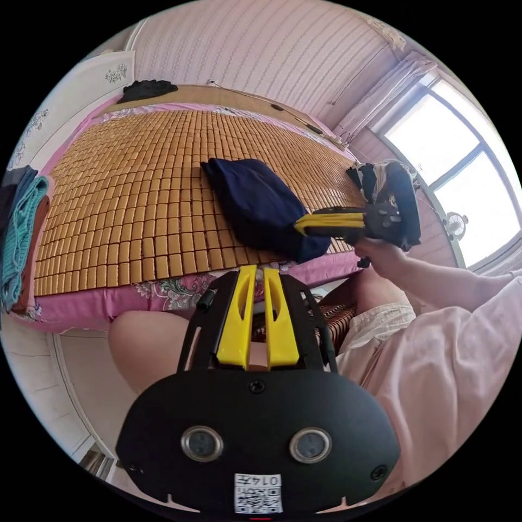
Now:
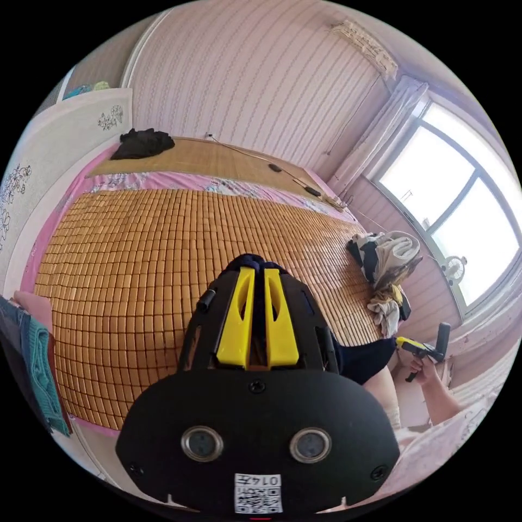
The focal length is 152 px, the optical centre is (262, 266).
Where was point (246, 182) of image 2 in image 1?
[247, 111]
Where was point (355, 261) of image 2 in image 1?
[354, 185]
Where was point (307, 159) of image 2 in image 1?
[311, 107]
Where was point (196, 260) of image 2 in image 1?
[199, 143]
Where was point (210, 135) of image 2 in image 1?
[212, 81]
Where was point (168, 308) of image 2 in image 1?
[169, 166]
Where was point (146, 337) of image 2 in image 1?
[142, 185]
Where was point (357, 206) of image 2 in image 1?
[361, 156]
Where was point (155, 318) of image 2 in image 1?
[155, 172]
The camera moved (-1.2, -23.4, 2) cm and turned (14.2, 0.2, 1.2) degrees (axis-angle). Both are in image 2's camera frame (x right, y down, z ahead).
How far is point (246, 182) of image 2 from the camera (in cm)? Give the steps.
Match in image 1: (247, 111)
Lens distortion: too large to triangulate
Estimated depth ≈ 72.7 cm
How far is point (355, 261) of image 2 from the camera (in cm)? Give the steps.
Match in image 1: (354, 185)
Lens distortion: too large to triangulate
Estimated depth ≈ 69.4 cm
